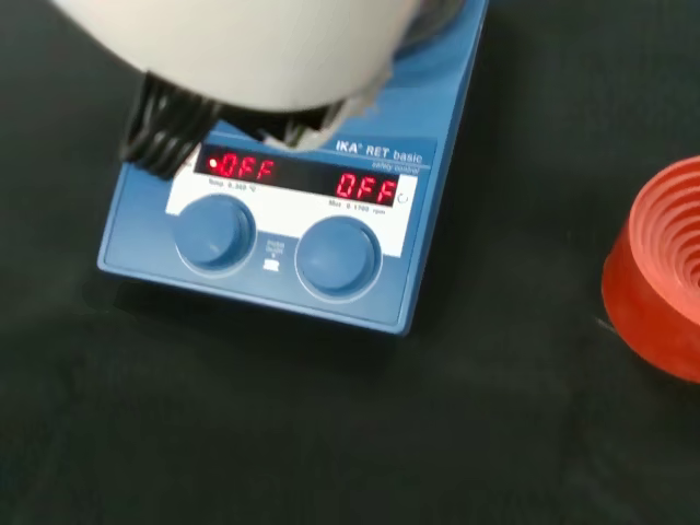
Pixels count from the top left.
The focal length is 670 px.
- From the camera's point of view, is the point at (545,466) or the point at (117,366) farther away?
- The point at (117,366)
- Please tell me the depth of the point at (245,421) as seen from the camera. Report lengths in inches.
- 12.6 in
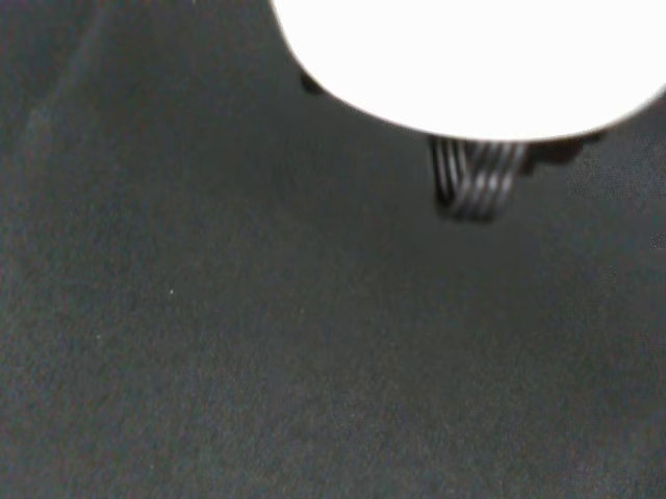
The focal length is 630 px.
- Please tell me the depth of the point at (506,251) as seen from the camera. Report lengths in inches.
- 7.8 in
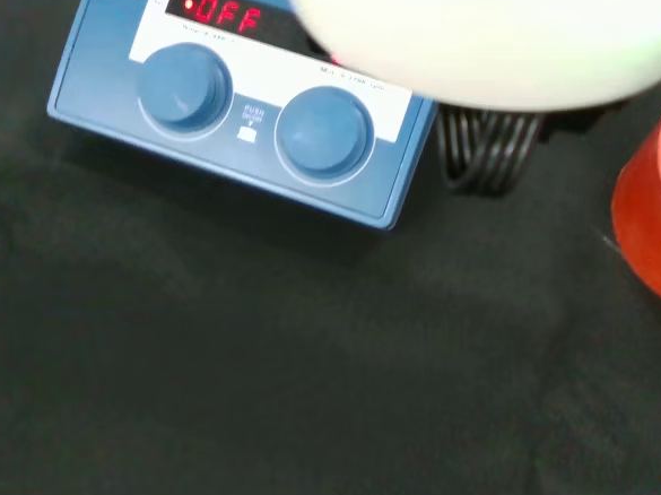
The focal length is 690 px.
- Please tell me the depth of the point at (400,485) as seen from the camera. Report lengths in inches.
- 10.5 in
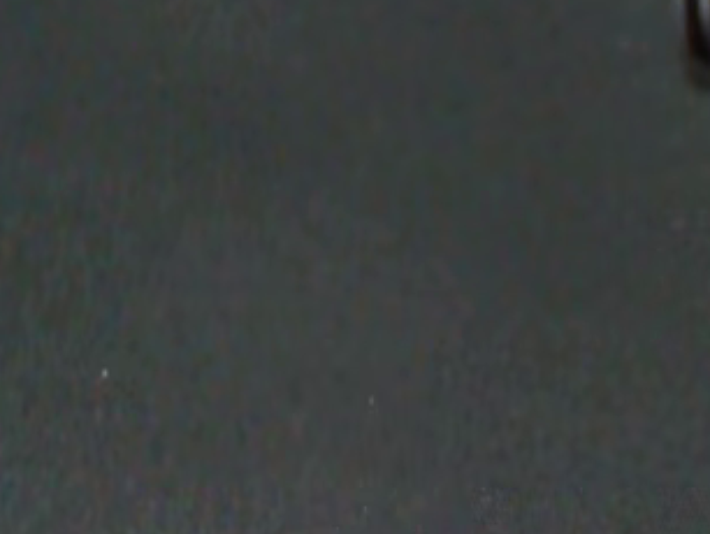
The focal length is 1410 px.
- Please tell me the depth of the point at (414,291) as seen from the camera. Report lengths in inches.
- 8.9 in
